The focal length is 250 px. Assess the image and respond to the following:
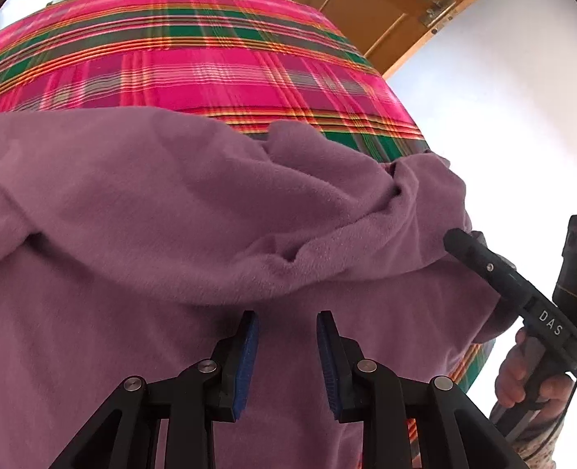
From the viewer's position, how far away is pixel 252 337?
0.324 feet

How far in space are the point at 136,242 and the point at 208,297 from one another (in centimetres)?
4.4

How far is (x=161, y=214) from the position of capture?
0.114m

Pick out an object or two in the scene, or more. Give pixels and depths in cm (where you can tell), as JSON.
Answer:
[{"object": "pale floor", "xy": [517, 135]}, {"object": "purple fleece garment", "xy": [169, 225], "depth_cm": 11.4}]

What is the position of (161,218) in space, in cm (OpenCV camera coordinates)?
(-6.3, -0.9, 11.4)

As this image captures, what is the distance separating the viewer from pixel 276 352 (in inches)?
4.80

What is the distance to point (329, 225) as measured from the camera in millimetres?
131

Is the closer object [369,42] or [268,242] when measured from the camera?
[268,242]

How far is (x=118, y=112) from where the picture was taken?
123 millimetres

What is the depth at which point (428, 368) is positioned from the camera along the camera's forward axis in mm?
146

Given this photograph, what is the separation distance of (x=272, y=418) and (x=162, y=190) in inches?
5.21

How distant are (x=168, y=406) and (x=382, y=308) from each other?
0.139m

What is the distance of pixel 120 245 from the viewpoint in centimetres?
10.1

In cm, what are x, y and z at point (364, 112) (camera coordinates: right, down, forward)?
(8.8, -14.3, 26.2)

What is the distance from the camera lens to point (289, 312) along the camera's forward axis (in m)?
0.131

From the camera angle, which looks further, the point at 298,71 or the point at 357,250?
the point at 298,71

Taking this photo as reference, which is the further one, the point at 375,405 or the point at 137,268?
the point at 137,268
